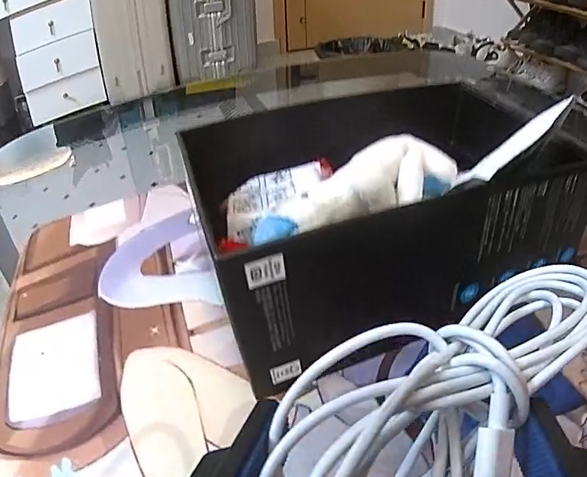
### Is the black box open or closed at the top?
Open at the top

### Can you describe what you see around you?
A black box holding a white soft-looking item and a packet with printed text sits on a surface with a colorful cartoon print. A bundled white cable is in front of it, close to the camera. In the background there are white drawers, a silver suitcase, a wooden door and a rack of shoes.

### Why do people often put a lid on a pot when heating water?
A lid traps heat, so the water boils sooner.

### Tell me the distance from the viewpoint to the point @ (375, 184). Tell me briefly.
Estimated at 18.5 cm.

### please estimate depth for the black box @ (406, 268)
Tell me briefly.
16.8 cm from the camera.

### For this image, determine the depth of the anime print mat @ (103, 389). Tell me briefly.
It's roughly 19.4 cm from the lens.

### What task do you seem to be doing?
Putting a bundled cable into a box

